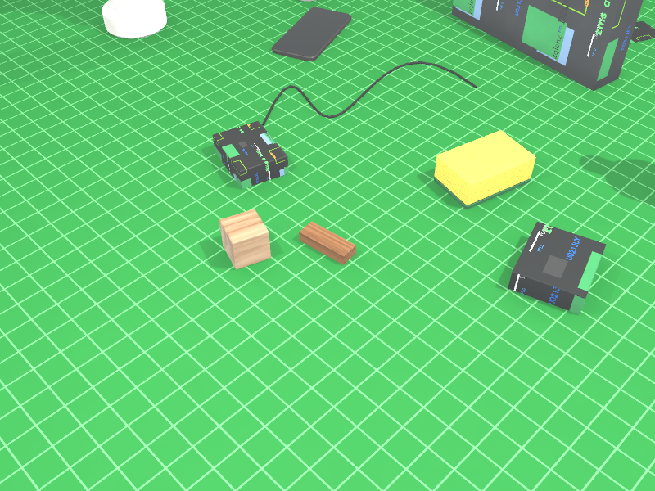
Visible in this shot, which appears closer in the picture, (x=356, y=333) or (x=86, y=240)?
(x=356, y=333)

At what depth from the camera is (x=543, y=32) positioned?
42.63 inches

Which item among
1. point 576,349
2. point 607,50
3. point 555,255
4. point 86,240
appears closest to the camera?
point 576,349

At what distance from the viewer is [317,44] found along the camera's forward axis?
1.137 meters

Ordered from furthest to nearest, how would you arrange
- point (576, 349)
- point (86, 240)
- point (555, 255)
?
point (86, 240), point (555, 255), point (576, 349)

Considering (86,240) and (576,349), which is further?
(86,240)

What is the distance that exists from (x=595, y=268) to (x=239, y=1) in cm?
80.4

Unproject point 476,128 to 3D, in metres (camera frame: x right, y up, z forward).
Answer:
(0.204, 0.159, 0.988)

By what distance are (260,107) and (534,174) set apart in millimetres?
388

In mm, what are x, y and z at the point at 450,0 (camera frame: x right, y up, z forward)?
(215, 428, 1263)

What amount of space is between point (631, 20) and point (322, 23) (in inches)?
18.51

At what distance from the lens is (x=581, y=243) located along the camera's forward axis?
2.583 ft

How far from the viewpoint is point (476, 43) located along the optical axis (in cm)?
115.4

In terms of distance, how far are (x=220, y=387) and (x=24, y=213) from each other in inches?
14.16

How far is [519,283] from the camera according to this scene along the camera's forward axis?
0.763 meters

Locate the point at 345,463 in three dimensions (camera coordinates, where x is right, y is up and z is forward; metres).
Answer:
(0.015, -0.190, 0.630)

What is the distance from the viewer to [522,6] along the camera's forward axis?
1094mm

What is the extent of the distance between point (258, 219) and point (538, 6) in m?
0.577

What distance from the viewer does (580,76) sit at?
1062 mm

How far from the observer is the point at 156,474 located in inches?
24.55

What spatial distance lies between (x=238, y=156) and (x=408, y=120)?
255 millimetres

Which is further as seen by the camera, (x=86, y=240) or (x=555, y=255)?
(x=86, y=240)

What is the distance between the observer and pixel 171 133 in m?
0.981
